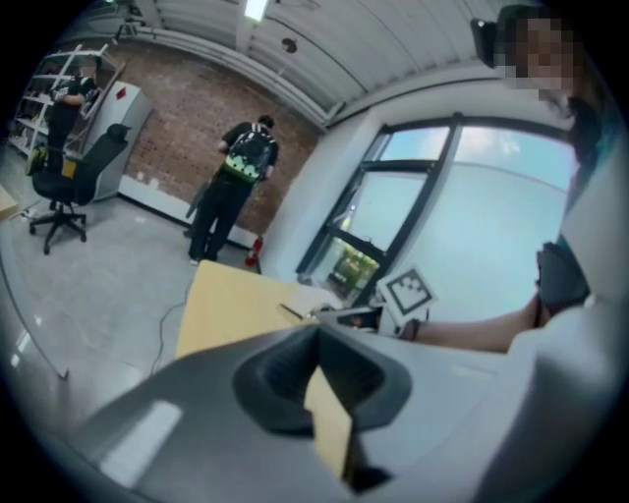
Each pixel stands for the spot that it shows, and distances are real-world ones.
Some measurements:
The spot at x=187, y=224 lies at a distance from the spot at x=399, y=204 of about 9.4 feet.
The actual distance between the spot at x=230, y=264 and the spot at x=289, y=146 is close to 6.9 feet.
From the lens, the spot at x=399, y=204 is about 3.8 feet away.
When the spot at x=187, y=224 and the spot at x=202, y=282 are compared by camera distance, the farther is the spot at x=187, y=224.
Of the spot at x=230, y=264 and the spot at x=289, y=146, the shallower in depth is the spot at x=230, y=264.
